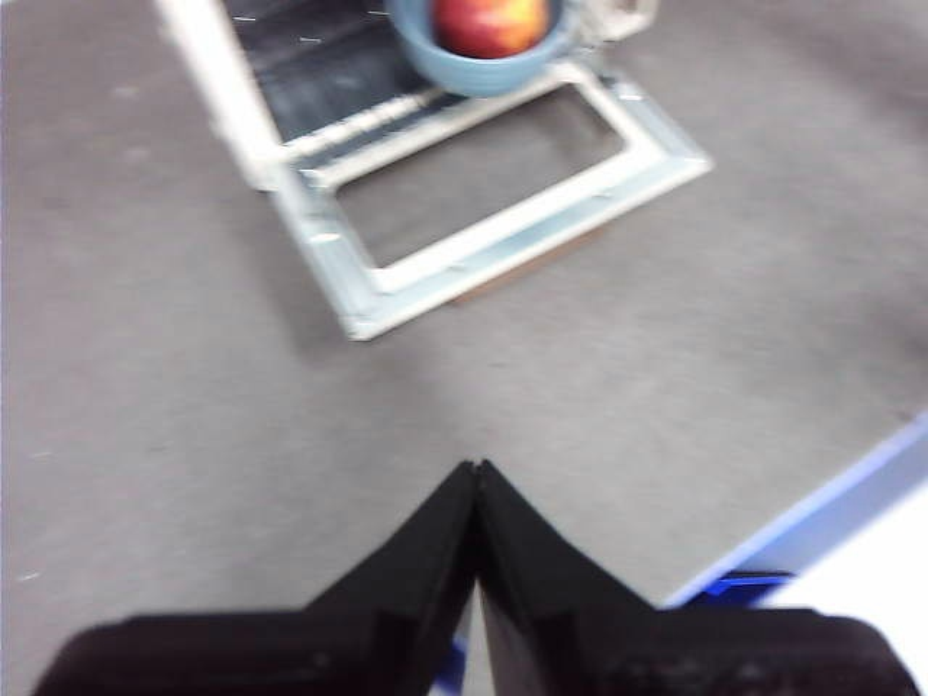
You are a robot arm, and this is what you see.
Operator: Given a maximum fingertip travel of 30 cm, is the bowl seen at (466, 76) within reach of the gripper? True or false?
Robot: False.
Operator: From the bowl seen at (466, 76) to the apple seen at (471, 28): what is the 3D move in camera-relative left/right, up/down and forward/back?
Robot: Right by 0.4 cm; up by 4.1 cm; forward by 1.7 cm.
